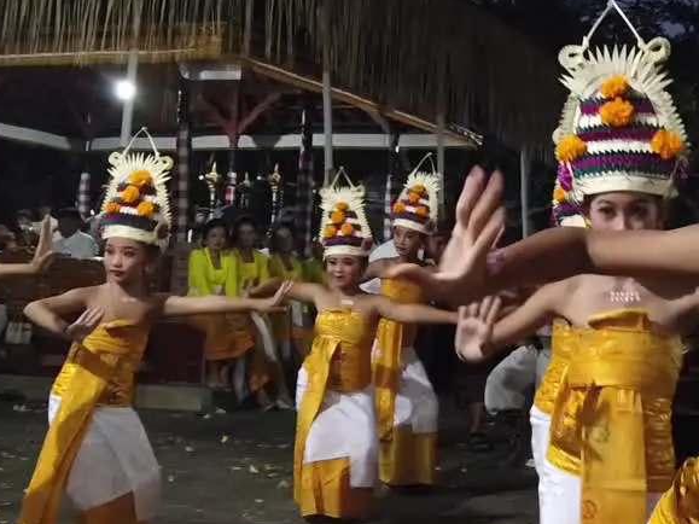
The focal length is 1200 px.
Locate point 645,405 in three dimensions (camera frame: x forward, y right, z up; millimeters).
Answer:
(4179, 1043, -505)

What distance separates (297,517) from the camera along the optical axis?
25.8 feet

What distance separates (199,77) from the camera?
15946 mm

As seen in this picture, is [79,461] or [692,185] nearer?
[79,461]

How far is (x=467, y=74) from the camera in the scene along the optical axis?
14995mm

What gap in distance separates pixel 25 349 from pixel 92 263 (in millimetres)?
1515

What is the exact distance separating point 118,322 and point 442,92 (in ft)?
28.9

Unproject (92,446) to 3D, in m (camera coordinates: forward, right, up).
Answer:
(6.05, -1.25, -0.90)

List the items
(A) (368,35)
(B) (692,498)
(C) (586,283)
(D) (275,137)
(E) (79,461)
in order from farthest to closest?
(D) (275,137), (A) (368,35), (E) (79,461), (C) (586,283), (B) (692,498)

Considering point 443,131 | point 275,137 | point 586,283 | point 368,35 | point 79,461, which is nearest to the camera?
point 586,283

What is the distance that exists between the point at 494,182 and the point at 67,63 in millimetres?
10896

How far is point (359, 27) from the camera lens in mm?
12275

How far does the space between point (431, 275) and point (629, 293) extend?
2.26 m

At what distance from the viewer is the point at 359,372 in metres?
8.14

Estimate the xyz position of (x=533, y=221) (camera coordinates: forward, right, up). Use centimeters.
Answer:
(2278, 353, 78)

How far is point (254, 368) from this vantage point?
1349cm

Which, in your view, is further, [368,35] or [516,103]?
[516,103]

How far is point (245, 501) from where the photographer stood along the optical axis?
8.30m

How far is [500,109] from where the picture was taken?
1620 centimetres

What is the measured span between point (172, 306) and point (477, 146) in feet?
44.5

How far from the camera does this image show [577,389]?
4.25 metres

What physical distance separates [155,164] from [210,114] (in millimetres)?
10658

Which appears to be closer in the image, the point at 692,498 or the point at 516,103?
the point at 692,498
